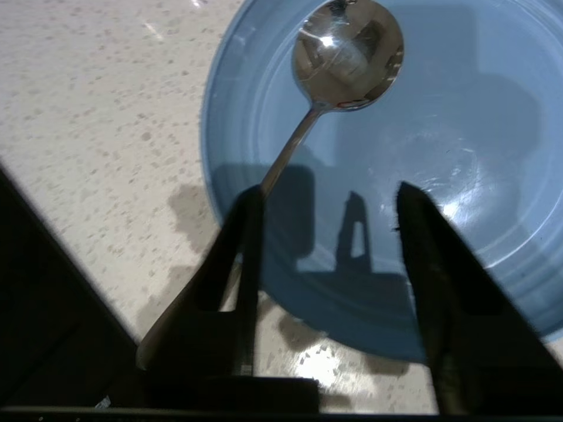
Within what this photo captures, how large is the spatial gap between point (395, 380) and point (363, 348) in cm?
3.6

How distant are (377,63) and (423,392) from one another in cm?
15.2

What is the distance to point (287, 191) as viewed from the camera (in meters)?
0.18

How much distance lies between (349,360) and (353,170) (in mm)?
91

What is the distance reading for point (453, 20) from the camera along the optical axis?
0.17 metres

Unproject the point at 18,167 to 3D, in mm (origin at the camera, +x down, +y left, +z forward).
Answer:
(-25, 150, 222)

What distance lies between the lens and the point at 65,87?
8.63 inches

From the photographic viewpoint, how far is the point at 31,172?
220mm

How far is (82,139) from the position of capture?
0.704ft

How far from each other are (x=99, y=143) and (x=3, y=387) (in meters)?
0.14

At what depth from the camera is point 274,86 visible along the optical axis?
0.18 metres

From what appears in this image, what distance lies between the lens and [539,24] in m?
0.16

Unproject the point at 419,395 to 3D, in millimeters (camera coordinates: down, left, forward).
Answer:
(85, -64, 172)

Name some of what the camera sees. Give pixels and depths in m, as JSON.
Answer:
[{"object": "spoon", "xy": [328, 77], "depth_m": 0.178}, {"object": "plate", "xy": [474, 175], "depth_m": 0.166}]

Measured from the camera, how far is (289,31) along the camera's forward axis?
0.602ft
